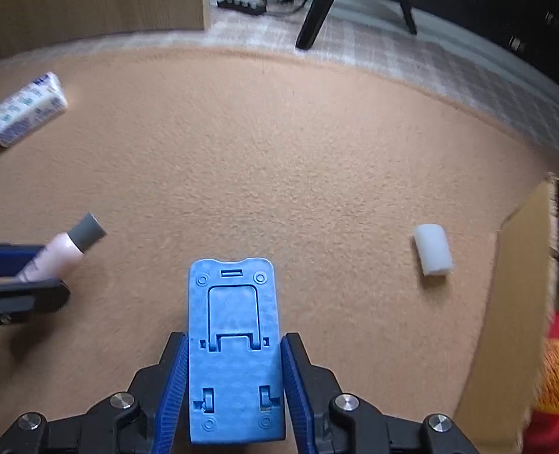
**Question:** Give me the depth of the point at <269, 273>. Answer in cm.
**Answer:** 11.9 centimeters

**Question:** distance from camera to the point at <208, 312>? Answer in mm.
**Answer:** 109 millimeters

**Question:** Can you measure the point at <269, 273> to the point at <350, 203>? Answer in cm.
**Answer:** 10.0 centimeters

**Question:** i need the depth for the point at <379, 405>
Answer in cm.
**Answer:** 14.1 centimeters

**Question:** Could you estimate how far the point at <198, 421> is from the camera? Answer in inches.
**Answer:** 3.5 inches

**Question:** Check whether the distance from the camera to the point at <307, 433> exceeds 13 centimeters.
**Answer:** no

